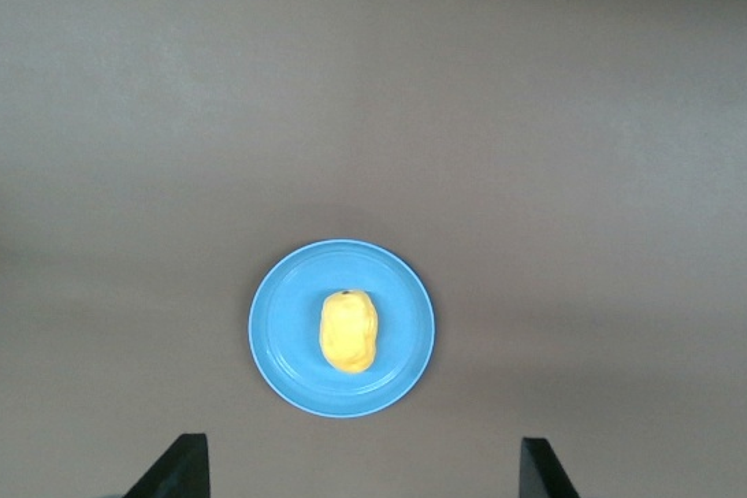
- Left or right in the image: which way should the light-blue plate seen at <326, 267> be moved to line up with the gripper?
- right
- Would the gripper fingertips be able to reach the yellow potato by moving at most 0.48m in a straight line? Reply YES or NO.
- YES
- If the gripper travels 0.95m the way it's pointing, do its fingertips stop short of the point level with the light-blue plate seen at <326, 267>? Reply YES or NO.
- NO
